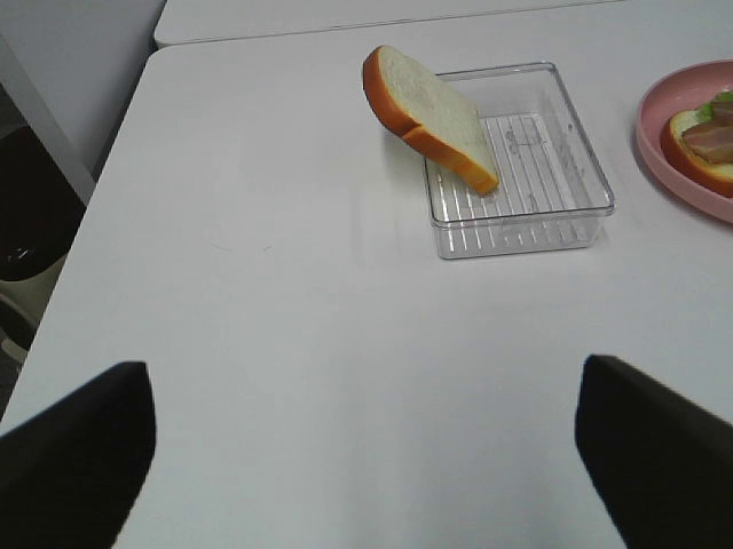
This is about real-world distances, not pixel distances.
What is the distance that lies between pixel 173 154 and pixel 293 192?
0.460 feet

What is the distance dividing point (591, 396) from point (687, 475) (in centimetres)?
3.0

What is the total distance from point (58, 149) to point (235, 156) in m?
0.172

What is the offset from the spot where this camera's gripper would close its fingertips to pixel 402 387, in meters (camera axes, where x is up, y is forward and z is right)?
(-0.061, 0.259, 0.026)

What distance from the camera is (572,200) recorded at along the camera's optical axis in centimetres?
47.7

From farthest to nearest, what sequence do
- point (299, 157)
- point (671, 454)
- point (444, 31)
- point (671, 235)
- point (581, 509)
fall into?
point (444, 31)
point (299, 157)
point (671, 235)
point (581, 509)
point (671, 454)

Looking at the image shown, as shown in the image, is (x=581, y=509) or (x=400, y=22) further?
(x=400, y=22)

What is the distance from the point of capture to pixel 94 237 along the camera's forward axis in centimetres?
49.7

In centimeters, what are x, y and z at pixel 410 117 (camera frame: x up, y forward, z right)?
(10.0, 42.6, 3.5)

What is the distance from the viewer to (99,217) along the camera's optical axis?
513 millimetres

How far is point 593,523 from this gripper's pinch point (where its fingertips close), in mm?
262

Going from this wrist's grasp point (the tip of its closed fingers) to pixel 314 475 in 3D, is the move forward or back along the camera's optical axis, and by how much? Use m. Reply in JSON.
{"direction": "forward", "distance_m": 0.227}

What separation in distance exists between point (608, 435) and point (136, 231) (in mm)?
463

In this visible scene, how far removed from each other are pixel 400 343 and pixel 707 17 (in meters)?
0.531

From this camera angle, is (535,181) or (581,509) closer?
(581,509)

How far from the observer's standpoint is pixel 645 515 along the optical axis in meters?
0.097

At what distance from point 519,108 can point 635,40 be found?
17.8 centimetres

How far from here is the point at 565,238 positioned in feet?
1.429

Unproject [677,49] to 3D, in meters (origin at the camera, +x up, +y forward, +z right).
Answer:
(0.210, 0.598, 0.328)

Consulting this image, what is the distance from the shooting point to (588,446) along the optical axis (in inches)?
4.59

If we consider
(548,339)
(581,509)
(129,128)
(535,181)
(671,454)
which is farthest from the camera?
(129,128)

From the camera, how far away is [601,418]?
111mm

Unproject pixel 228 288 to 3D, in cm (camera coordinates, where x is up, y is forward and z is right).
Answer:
(-3.1, 44.7, -10.7)

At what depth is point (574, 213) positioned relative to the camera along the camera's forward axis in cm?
40.8

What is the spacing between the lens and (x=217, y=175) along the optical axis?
0.535m

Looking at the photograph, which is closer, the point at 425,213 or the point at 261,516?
the point at 261,516

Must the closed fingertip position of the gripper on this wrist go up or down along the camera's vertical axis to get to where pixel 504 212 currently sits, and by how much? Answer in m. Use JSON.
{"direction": "up", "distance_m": 0.063}
